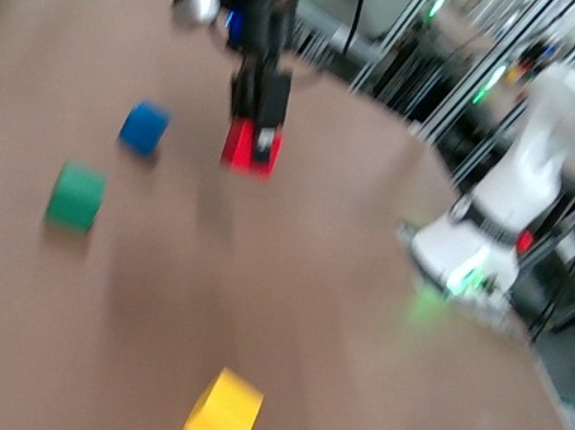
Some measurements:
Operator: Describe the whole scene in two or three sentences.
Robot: A tilted, slightly blurry view shows a brownish tabletop with blue, green and yellow blocks resting on it. A black gripper at the top is at a red block, and a white robot arm with a glowing green light stands on the right. Metal framing and cluttered equipment fill the background.
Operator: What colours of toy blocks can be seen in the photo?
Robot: Blue, green, red and yellow
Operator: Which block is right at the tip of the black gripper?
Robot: The red block
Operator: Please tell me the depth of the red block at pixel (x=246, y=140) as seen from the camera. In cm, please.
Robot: 66.3 cm
